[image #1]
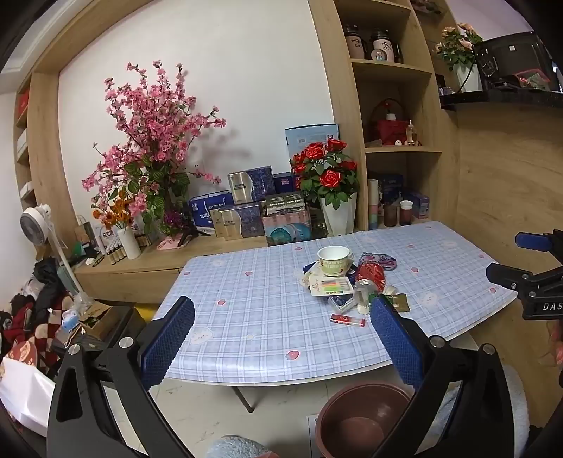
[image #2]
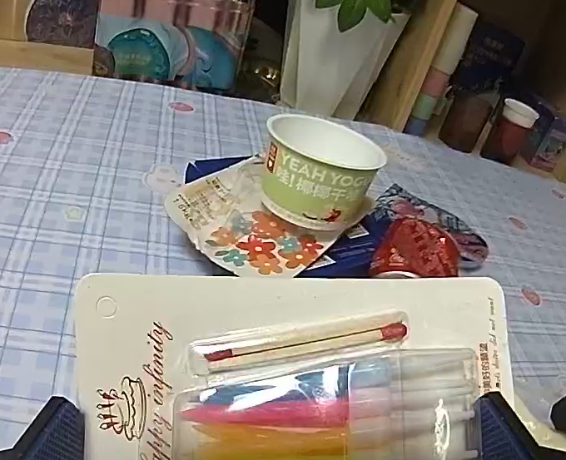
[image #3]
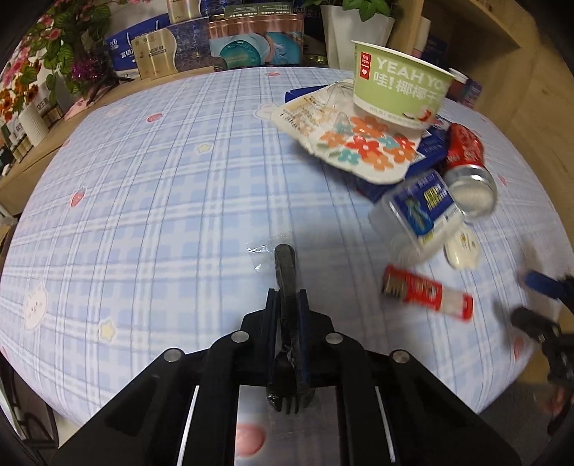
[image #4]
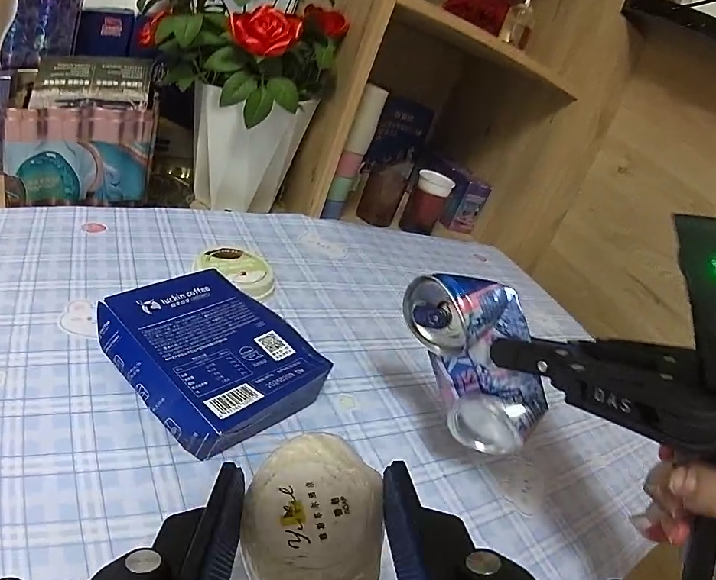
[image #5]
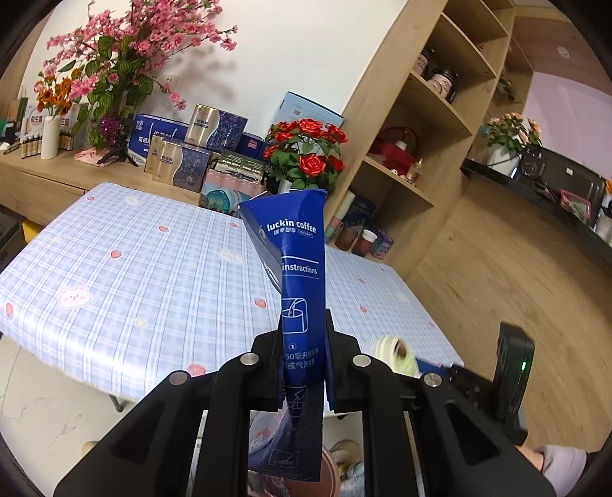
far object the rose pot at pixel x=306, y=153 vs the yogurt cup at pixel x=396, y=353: The rose pot.
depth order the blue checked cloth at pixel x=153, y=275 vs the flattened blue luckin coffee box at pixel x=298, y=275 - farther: The blue checked cloth.
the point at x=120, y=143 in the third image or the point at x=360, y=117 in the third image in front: The point at x=360, y=117 in the third image.
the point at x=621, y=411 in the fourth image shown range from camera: 0.186 m.
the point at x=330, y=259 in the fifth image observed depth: 0.798 m.
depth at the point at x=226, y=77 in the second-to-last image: 0.507 m.
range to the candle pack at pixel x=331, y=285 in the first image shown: 0.527 m.
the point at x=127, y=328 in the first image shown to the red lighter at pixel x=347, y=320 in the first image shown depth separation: 0.357 m.
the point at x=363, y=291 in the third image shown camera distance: 0.136 m.
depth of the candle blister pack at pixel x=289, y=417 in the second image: 0.111 m.
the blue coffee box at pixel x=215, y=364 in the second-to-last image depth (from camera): 0.315 m.
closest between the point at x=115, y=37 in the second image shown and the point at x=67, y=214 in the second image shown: The point at x=67, y=214 in the second image shown.
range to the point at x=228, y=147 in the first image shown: 1.124 m.
